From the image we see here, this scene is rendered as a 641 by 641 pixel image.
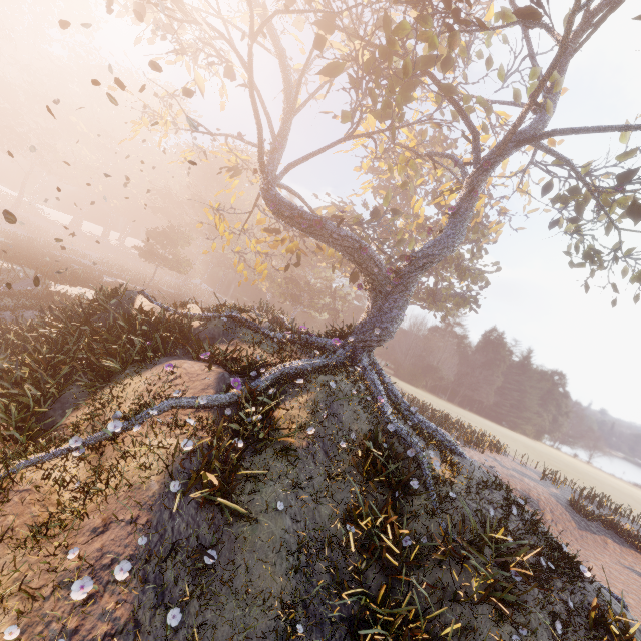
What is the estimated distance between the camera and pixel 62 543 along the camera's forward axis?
5.13 meters

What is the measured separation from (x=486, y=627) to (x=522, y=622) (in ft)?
3.31

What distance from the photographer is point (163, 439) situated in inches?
288

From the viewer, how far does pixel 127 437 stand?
7.38 meters

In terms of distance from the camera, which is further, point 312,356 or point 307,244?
point 307,244

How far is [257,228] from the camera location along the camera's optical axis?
57000 millimetres

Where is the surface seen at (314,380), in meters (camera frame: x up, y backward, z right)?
(-1.98, -10.66, -0.18)

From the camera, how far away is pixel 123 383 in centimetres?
954

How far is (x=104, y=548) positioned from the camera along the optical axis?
5430mm

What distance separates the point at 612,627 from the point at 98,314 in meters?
17.4

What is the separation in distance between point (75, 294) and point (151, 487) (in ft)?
74.2

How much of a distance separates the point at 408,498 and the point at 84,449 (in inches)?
310

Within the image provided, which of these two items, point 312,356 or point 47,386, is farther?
point 312,356

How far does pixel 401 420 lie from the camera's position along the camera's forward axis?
453 inches

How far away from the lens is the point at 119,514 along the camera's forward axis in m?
5.89

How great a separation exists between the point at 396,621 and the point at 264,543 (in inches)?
109

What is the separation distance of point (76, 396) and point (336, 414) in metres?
7.97

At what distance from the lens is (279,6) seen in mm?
15422

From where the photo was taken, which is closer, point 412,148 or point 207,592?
point 207,592

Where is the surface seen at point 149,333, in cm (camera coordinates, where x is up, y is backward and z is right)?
(-48, -1219, -649)

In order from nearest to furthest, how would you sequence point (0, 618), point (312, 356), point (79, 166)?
point (0, 618), point (312, 356), point (79, 166)

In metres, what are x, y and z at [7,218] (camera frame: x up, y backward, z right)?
(2.79, -8.79, -8.58)

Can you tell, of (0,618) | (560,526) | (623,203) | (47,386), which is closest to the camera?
(0,618)
